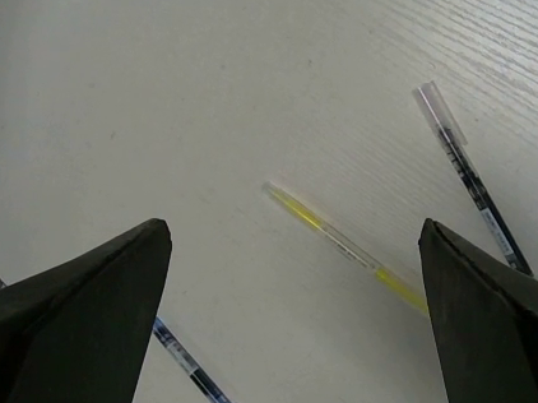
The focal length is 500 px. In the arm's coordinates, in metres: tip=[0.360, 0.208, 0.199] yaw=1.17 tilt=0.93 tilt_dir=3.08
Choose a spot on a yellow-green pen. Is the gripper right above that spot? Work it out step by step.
Yellow-green pen: pixel (296, 208)
Spot straight below the gripper: (423, 197)
Offset right in the picture ≈ -0.089 m
Offset up in the picture ≈ -0.011 m
Picture right, in the arm's axes = (cos(yaw), sin(yaw)) = (cos(1.17), sin(1.17)) = (0.390, 0.921)
Picture up, in the arm's axes = (-sin(yaw), cos(yaw)) = (-0.921, 0.390)
Move = offset right × picture right + offset up × picture up = -0.089 × (0.390, 0.921) + (-0.011) × (-0.921, 0.390) = (-0.025, -0.086) m
New position = tip + move = (0.360, 0.208) + (-0.025, -0.086) = (0.335, 0.122) m
Length of the move = √((-0.025)² + (-0.086)²) = 0.090 m
Lined up (within 0.02 m)? 0.090 ≥ 0.02, so no
